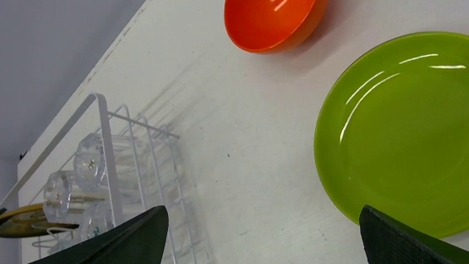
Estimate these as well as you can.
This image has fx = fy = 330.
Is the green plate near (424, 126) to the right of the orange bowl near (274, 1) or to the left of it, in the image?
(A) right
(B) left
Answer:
A
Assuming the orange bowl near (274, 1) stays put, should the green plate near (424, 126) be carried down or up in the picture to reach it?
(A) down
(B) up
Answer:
B
